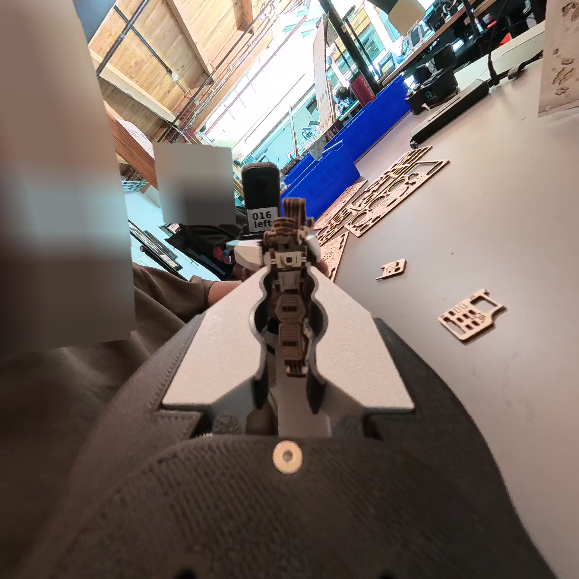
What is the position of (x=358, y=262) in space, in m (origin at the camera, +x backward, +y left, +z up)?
(-0.345, -0.097, 0.039)

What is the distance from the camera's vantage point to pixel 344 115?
12.245 ft

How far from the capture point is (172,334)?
35.0 cm

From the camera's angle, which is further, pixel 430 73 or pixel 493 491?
pixel 430 73

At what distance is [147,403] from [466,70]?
983 millimetres

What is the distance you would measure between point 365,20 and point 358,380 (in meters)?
6.216

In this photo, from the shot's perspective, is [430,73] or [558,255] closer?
[558,255]

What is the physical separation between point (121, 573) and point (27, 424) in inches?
9.05

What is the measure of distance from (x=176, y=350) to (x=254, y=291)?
0.041 m

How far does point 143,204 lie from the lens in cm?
493.2

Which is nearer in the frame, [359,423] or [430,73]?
[359,423]

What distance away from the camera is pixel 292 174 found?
1529 mm

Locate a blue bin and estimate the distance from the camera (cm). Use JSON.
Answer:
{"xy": [344, 150], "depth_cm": 63.5}

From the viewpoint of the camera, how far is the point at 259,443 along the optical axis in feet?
0.171

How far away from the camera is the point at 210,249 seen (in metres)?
1.427

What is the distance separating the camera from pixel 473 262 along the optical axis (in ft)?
0.667

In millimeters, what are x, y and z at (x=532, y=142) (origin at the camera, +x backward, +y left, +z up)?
(-256, -256, 155)

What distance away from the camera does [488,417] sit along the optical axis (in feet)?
0.418

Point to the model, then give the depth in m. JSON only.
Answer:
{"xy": [289, 313], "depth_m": 0.150}
